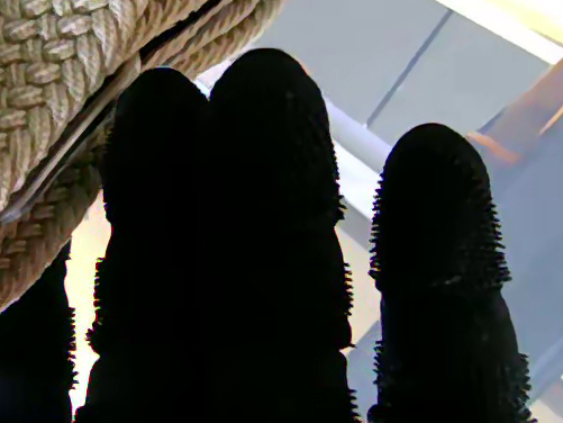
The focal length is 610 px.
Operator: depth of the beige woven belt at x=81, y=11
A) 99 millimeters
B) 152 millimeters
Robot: A) 99 millimeters
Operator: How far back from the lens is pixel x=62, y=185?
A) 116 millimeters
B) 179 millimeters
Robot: A) 116 millimeters
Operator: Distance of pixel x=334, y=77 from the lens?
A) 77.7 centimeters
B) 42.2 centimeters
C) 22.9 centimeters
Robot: B) 42.2 centimeters
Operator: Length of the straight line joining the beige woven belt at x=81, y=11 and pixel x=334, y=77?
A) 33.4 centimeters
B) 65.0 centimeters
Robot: A) 33.4 centimeters
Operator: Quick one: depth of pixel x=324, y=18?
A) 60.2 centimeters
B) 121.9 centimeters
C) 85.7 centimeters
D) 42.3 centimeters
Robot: D) 42.3 centimeters
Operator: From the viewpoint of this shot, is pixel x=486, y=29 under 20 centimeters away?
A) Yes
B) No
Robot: B) No
